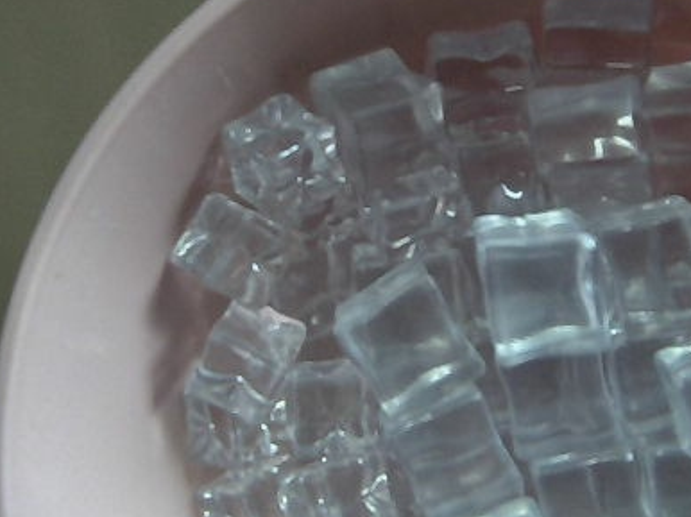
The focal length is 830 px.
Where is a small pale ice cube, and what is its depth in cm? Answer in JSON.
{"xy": [398, 330], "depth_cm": 17.9}
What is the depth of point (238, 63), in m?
0.154
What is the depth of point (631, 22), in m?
0.176
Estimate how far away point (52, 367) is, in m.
0.150
